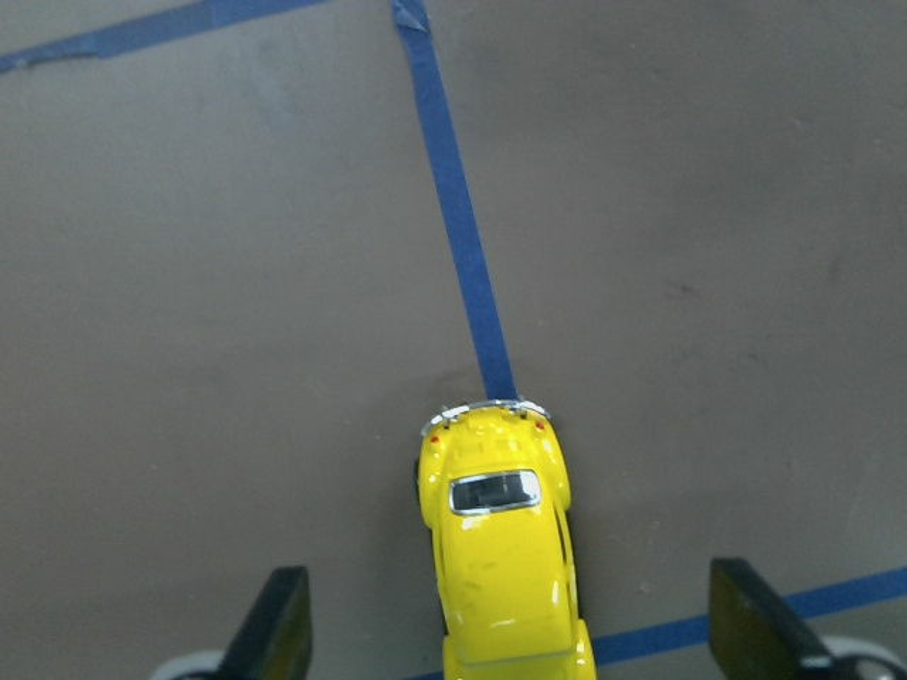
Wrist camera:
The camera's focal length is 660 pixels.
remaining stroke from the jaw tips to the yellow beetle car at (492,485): 3.1 cm
